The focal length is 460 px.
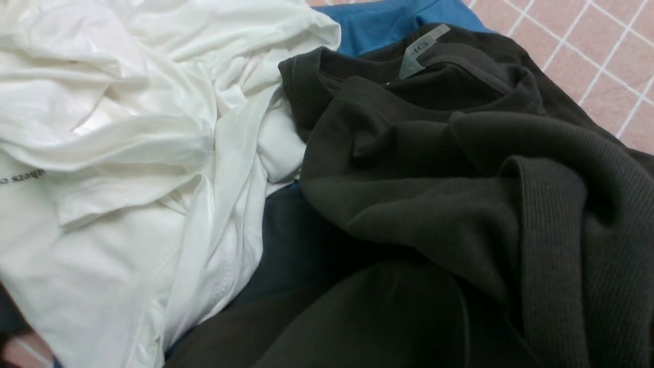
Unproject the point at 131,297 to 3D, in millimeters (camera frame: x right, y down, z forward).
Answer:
(-115, 63, 271)

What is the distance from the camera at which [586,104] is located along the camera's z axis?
368mm

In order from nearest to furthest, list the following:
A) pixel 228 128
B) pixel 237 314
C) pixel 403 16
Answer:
pixel 237 314 < pixel 228 128 < pixel 403 16

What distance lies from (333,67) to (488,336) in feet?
0.795

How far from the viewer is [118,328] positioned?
0.273 meters

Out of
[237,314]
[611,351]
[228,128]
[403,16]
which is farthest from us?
[403,16]

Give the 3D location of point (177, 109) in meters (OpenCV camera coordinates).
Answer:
(-0.098, -0.052, 0.300)

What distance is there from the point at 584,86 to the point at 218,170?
29.4cm

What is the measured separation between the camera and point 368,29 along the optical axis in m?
0.352

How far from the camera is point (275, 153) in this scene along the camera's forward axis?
318mm

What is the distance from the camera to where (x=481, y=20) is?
376 millimetres

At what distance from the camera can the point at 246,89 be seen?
1.079 ft

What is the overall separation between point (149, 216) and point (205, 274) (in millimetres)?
51

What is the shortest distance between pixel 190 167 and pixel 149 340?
10.4 cm

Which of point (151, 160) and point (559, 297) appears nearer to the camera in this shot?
point (559, 297)

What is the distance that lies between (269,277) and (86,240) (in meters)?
0.110

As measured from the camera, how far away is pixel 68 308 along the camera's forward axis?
0.278 meters

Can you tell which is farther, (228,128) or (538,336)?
(228,128)

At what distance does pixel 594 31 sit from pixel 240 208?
32.1cm

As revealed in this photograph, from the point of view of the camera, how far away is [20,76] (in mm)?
281

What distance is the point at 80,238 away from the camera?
0.902 ft

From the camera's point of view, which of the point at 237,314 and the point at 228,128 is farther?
the point at 228,128

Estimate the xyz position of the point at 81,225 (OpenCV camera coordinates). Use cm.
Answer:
(-14.7, 2.1, 27.6)
